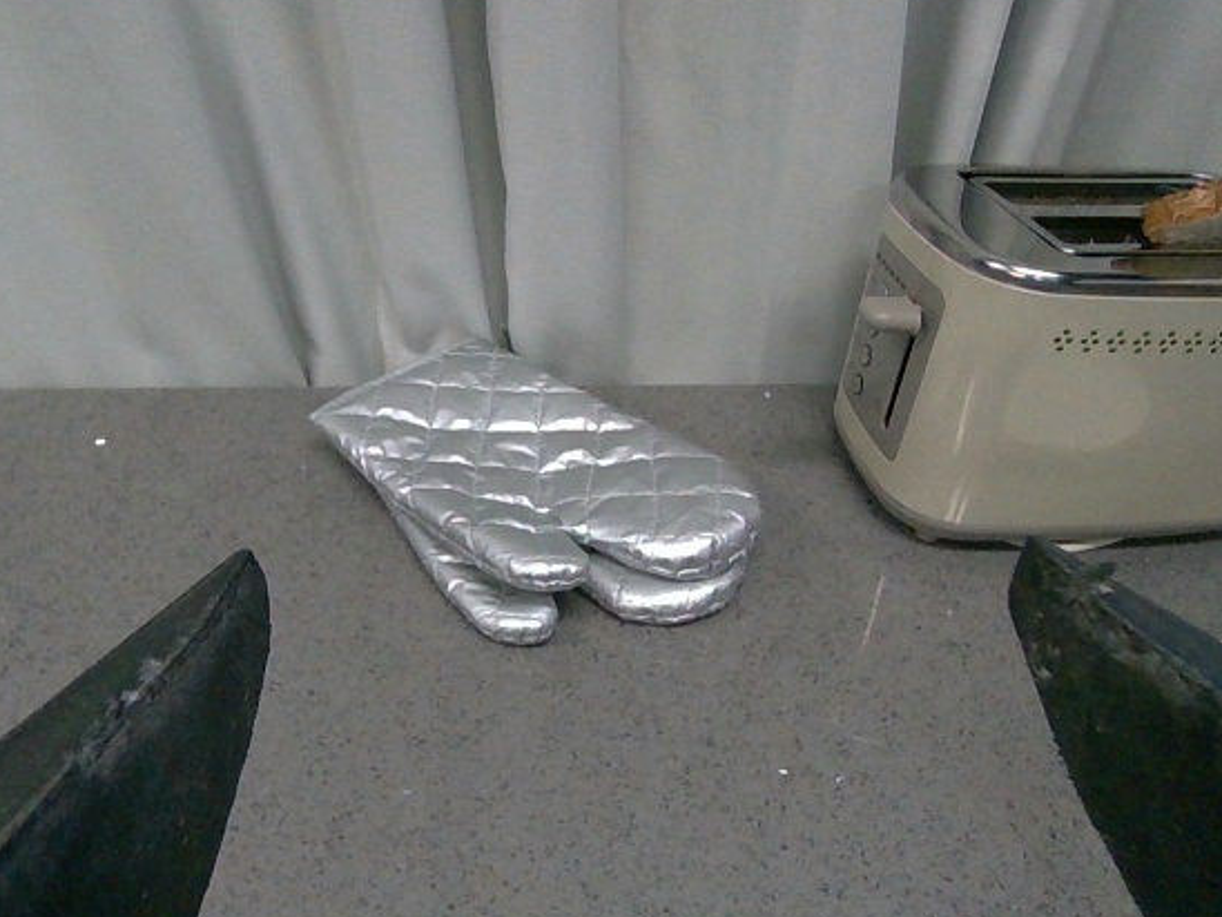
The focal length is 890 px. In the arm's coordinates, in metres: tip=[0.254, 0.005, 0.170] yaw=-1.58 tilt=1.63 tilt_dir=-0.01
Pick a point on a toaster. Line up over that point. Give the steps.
Toaster: pixel (1049, 382)
Going straight down, the gripper lands: below the picture
Gap right in the picture ≈ 0.254 m
Gap up in the picture ≈ 0.333 m
Picture right, in the arm's axes = (cos(yaw), sin(yaw)) = (cos(-1.58), sin(-1.58)) = (-0.009, -1.000)
Picture up, in the arm's axes = (-sin(yaw), cos(yaw)) = (1.000, -0.009)
Move = gap right * picture right + gap up * picture up = 0.254 * (-0.009, -1.000) + 0.333 * (1.000, -0.009) = (0.331, -0.257) m
Target = tip + move = (0.254, 0.005) + (0.331, -0.257) = (0.585, -0.252) m
Distance to move = sqrt(0.331^2 + (-0.257)^2) = 0.419 m
Lined up to begin with (within 0.02 m)? 0.419 >= 0.02, so no
